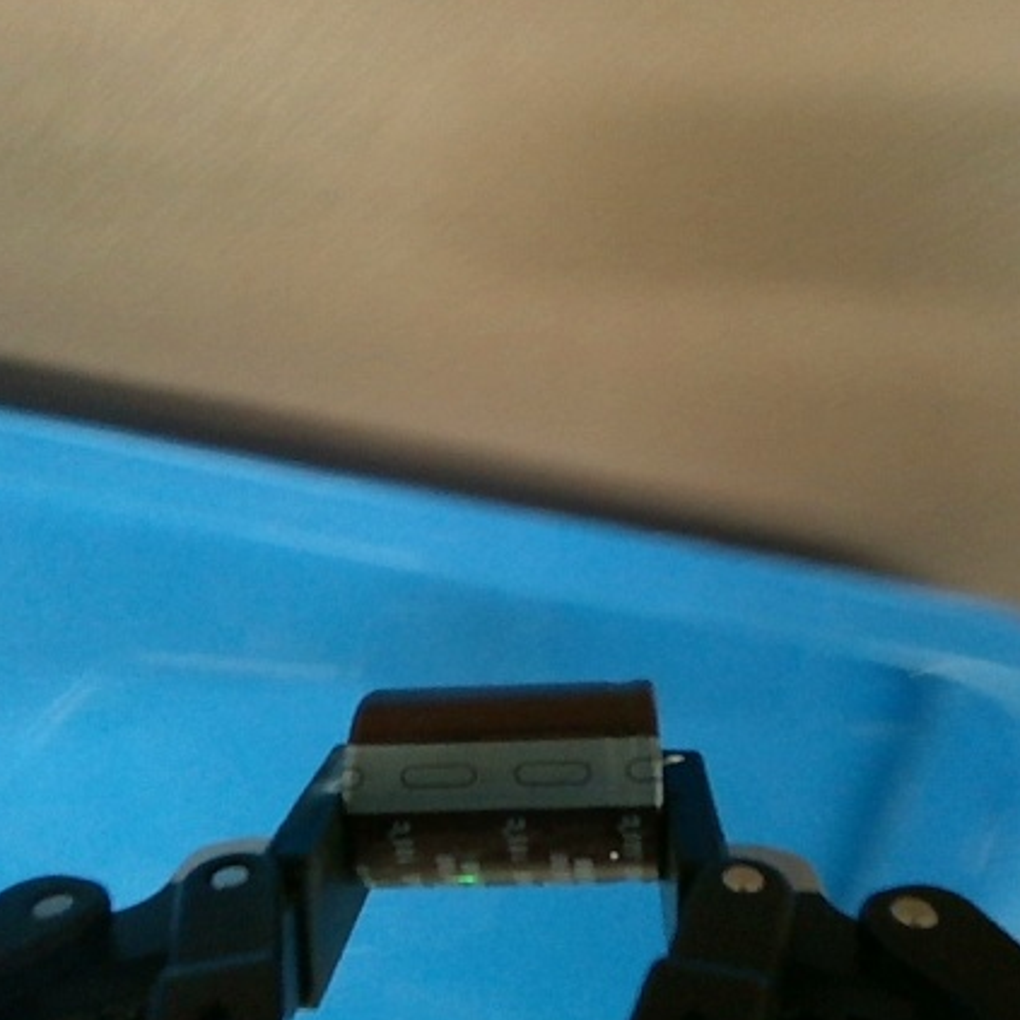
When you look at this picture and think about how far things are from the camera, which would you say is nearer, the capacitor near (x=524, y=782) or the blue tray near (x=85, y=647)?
the capacitor
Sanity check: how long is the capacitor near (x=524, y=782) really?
48 millimetres
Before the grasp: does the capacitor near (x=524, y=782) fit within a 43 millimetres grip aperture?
yes
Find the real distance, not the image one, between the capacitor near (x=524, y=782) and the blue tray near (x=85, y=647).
125 millimetres
